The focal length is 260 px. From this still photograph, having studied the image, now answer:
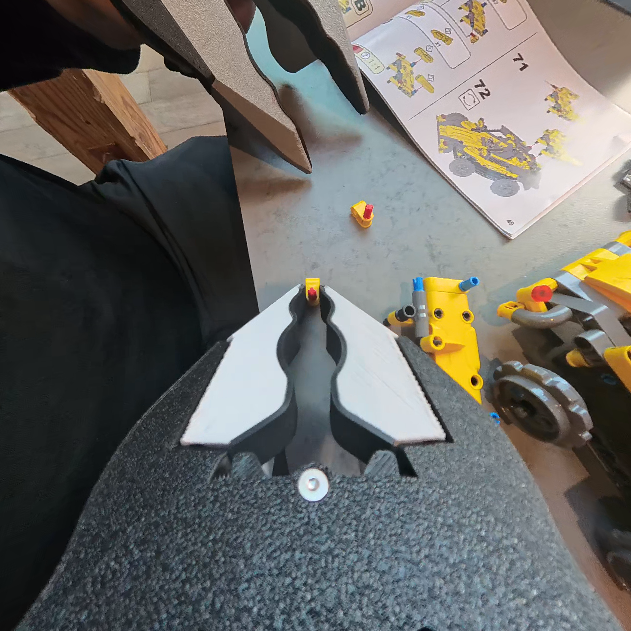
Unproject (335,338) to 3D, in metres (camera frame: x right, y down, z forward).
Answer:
(0.008, 0.009, 0.104)

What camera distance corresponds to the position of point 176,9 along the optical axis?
116 mm

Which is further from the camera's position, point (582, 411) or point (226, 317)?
point (226, 317)

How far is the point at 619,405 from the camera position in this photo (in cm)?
11.2

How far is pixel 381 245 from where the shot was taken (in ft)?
0.53

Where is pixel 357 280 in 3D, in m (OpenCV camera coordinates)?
(0.025, -0.021, 0.157)

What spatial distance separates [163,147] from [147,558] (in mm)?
1215

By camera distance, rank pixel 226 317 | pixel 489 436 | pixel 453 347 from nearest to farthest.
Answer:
pixel 489 436
pixel 453 347
pixel 226 317

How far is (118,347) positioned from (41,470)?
0.218 feet

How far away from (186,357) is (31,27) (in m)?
0.25

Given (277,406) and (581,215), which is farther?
(581,215)

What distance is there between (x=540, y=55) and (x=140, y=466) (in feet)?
1.03

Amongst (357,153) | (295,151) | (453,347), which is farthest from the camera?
(357,153)

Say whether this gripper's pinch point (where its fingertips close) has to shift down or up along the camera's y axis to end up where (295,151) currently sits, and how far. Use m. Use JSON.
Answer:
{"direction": "up", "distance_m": 0.082}

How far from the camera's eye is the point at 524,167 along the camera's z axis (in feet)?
0.55

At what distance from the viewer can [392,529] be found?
0.150 feet

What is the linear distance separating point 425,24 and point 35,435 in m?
0.33

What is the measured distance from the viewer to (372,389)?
77mm

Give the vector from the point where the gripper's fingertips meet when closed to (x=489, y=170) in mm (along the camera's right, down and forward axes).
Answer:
(112, -79, 17)

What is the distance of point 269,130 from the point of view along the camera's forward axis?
0.14 metres

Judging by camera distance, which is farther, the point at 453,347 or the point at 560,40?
the point at 560,40

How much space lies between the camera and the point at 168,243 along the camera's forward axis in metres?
0.27

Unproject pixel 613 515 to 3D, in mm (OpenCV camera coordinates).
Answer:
(144, 97, 128)

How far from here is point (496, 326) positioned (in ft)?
0.49

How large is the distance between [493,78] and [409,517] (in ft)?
0.85

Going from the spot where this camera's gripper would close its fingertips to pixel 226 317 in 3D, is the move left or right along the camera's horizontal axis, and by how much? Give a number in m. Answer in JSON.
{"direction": "left", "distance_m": 0.086}

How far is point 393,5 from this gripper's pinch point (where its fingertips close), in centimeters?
22.5
